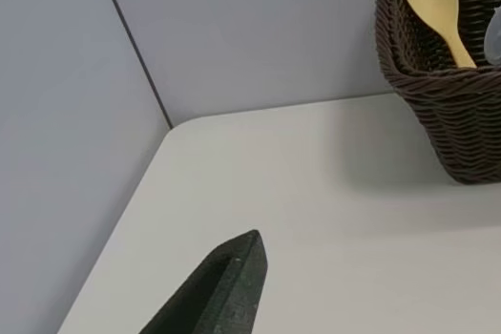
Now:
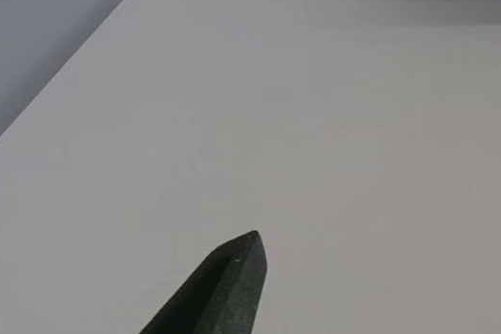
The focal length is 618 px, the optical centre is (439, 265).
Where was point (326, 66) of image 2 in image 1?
[323, 294]
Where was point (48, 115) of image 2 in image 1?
out of view
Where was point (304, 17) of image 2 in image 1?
[297, 228]
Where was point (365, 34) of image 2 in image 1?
[358, 248]
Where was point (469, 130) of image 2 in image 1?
out of view
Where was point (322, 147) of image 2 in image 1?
out of view
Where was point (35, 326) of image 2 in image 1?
out of view
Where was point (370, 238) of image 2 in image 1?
out of view
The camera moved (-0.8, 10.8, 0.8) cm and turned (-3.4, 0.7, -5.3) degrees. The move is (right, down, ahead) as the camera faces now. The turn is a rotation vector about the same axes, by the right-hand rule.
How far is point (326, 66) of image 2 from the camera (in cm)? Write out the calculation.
Same point in image 1: (323, 294)
Lens distortion: small
Corrected for the turn = (323, 294) rotated by (3.4, -0.7, 5.3) degrees = (315, 246)
Shift in y = 246 - 66 = 180 px
Pixels from centre = 246 - 265 = -19 px
Depth = (focal length * move down - pixels from centre * move ahead) / shift = (618 * 10.8 - (-19) * 0.8) / 180 = (6674.4 - (-15.2)) / 180 = 6689.6 / 180 = 37.2 cm
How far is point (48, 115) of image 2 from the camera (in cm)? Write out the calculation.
Same point in image 1: out of view, so can't triangulate
Depth ~ 34.2 cm
